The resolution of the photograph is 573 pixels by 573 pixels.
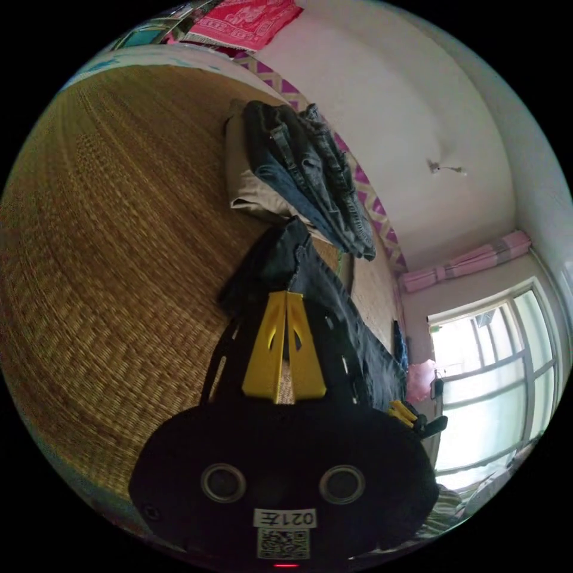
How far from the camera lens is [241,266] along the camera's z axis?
19.4 centimetres

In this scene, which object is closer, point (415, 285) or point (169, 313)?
point (169, 313)

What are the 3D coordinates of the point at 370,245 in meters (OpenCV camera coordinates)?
(0.212, -0.120, 0.407)

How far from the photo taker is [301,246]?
0.859 feet

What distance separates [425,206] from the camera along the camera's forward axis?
1380 mm

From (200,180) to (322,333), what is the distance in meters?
0.234

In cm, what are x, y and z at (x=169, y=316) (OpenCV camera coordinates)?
(-10.5, 2.2, 12.3)

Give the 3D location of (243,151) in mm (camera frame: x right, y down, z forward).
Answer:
(-66, -196, 186)

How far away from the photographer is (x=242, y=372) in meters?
0.067

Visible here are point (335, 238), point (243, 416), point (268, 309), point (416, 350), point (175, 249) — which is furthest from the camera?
point (416, 350)

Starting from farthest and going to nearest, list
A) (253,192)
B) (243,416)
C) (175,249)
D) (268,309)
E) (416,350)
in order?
(416,350) > (253,192) > (175,249) > (268,309) > (243,416)

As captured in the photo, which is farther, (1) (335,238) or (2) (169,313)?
(1) (335,238)

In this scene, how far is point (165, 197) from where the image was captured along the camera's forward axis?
0.139 m

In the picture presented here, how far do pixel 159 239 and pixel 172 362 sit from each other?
114 mm

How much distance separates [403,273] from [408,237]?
0.533 m

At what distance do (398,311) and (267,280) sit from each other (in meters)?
1.528

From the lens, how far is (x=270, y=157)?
0.187 m

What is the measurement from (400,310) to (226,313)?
1.852 metres

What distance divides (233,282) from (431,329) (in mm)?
2135

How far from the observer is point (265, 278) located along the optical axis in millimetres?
193

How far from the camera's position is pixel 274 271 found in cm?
20.4

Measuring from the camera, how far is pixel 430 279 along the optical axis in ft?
5.403

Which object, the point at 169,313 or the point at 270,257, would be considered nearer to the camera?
the point at 169,313
